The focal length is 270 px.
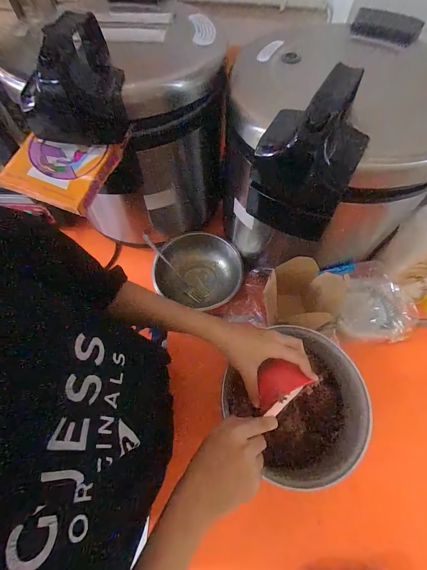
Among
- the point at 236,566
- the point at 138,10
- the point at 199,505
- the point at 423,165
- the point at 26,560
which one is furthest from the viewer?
the point at 138,10

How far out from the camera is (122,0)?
1.715 feet

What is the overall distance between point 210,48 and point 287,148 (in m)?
0.261

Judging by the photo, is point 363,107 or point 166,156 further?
point 363,107

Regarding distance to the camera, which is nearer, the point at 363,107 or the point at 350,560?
the point at 350,560

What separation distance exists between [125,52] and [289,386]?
0.574 meters

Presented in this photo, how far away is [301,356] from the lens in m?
0.375

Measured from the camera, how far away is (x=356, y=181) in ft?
1.136

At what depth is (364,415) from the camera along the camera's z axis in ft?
1.352

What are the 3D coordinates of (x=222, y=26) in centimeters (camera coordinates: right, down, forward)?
(2.4, -71.5, 74.9)

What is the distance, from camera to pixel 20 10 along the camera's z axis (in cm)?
59.4

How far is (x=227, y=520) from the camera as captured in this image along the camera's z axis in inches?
19.68

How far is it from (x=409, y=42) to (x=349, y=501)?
851 millimetres

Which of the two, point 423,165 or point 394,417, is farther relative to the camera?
point 394,417

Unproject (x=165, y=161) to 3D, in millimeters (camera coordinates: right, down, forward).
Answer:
(-84, -214, 468)

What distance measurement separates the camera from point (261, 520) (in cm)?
50.0

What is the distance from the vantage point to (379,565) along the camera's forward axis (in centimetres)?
44.0

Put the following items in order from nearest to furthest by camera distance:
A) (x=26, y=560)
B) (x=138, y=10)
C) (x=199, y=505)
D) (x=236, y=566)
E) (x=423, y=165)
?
1. (x=26, y=560)
2. (x=199, y=505)
3. (x=423, y=165)
4. (x=236, y=566)
5. (x=138, y=10)

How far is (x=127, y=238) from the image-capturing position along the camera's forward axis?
629 millimetres

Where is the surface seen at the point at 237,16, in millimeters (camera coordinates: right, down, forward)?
(66, -750, 756)

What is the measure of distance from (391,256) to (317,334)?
225mm

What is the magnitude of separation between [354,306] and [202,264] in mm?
354

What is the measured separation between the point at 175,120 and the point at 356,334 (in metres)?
0.505
